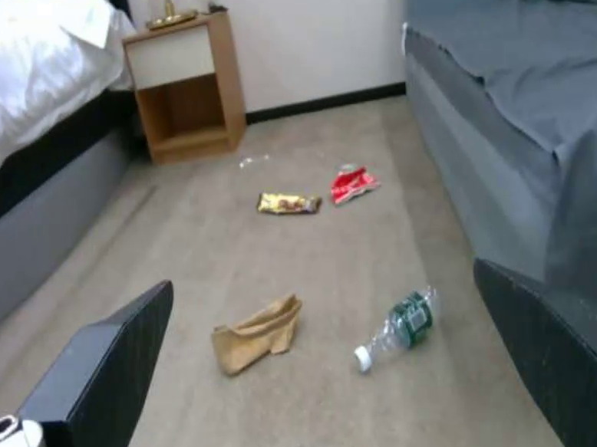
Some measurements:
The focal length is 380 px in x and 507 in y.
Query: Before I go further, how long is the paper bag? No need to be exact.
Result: 17cm
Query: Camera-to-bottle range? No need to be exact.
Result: 67cm
